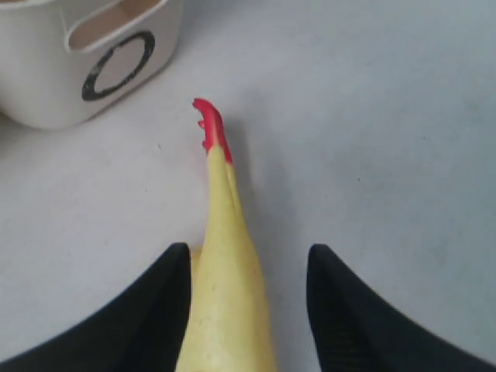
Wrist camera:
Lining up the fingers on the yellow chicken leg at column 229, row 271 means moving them 0 inches left and 2 inches down.
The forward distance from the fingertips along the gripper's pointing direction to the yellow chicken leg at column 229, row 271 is 3 inches.
